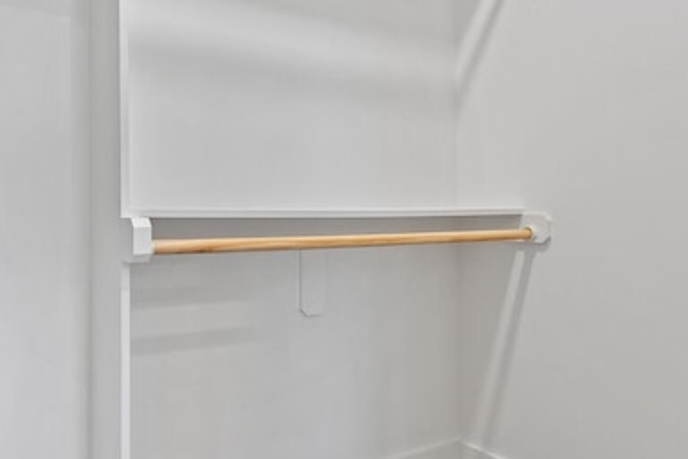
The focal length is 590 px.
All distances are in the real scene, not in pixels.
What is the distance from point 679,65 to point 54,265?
1451 millimetres

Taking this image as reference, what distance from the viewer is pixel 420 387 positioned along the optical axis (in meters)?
1.84

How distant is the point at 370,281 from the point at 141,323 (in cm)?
67

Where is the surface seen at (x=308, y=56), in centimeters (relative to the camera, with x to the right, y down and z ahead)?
(-10, -46, 155)

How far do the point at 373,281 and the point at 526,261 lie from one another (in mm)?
432

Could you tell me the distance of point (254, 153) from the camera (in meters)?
1.46

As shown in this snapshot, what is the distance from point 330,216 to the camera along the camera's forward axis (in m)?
1.36

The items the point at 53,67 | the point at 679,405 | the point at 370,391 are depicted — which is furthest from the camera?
the point at 370,391

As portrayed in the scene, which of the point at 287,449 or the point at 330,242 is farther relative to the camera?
the point at 287,449

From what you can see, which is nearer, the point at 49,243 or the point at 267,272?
the point at 49,243

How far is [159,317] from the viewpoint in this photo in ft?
4.36

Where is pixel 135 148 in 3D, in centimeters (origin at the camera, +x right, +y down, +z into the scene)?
(-47, -18, 128)

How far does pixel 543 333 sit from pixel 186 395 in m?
0.97

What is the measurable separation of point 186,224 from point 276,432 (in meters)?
0.62

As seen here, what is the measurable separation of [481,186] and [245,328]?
0.84 meters

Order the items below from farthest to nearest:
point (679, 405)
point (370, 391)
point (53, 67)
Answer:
point (370, 391)
point (679, 405)
point (53, 67)

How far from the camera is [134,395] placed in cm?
131

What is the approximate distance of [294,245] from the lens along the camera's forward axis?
1.21 m

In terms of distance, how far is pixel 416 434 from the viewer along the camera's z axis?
183cm

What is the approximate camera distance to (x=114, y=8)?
40.3 inches

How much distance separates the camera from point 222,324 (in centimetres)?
143

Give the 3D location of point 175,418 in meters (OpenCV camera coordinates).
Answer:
(-0.40, 0.44, 1.36)

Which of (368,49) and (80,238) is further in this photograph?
(368,49)
